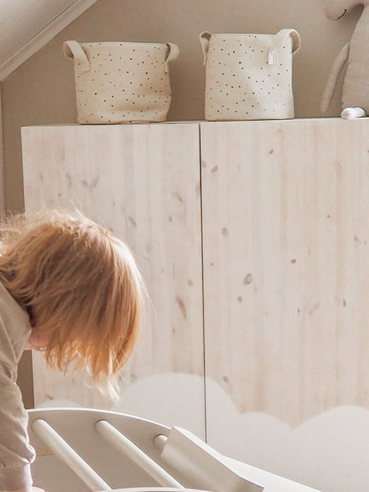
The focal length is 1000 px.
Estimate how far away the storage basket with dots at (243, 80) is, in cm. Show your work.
Opposite edges: (200, 43), (300, 43)
True size ≈ 26.1 cm
Apparent size = 300 − 200 = 100 px
Depth = focal length × true size / apparent size = 1000 × 26.1 / 100 = 261.0 cm
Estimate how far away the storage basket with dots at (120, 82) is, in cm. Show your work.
Opposite edges: (63, 51), (179, 51)
True size ≈ 31.5 cm
Apparent size = 179 − 63 = 116 px
Depth = focal length × true size / apparent size = 1000 × 31.5 / 116 = 271.6 cm
